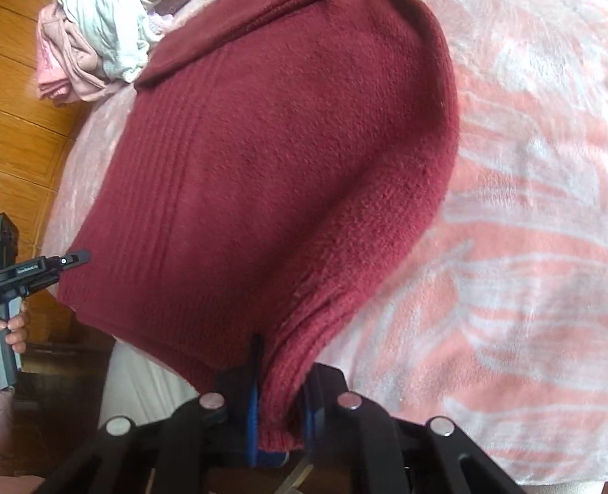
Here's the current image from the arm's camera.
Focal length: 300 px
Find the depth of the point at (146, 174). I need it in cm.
31.3 centimeters

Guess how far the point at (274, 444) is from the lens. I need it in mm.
91 millimeters

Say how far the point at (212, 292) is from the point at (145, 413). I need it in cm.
23.0 centimeters

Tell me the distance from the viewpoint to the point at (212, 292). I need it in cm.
19.9 centimeters

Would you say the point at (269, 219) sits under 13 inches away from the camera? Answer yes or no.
yes

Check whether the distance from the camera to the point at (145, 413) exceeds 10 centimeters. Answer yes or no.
yes

